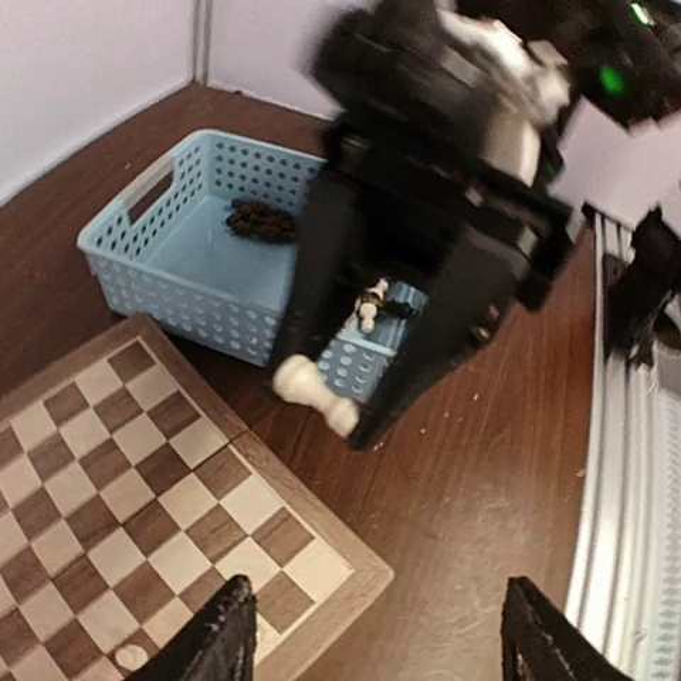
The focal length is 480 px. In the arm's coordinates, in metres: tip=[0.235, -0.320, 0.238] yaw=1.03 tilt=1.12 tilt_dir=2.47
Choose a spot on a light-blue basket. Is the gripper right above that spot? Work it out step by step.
Light-blue basket: at (210, 301)
Spot straight below the gripper: (292, 648)
Offset right in the picture ~ -0.087 m
Offset up in the picture ~ 0.217 m
Picture right, in the arm's axes = (cos(yaw), sin(yaw)) = (cos(1.03), sin(1.03)) = (0.515, 0.857)
Picture up, in the arm's axes = (-sin(yaw), cos(yaw)) = (-0.857, 0.515)
Move = offset right * picture right + offset up * picture up = -0.087 * (0.515, 0.857) + 0.217 * (-0.857, 0.515) = (-0.231, 0.037) m
New position = tip + move = (0.235, -0.320) + (-0.231, 0.037) = (0.004, -0.283) m
Distance to move = sqrt((-0.231)**2 + 0.037**2) = 0.234 m
Lined up (within 0.02 m)? 0.234 >= 0.02, so no
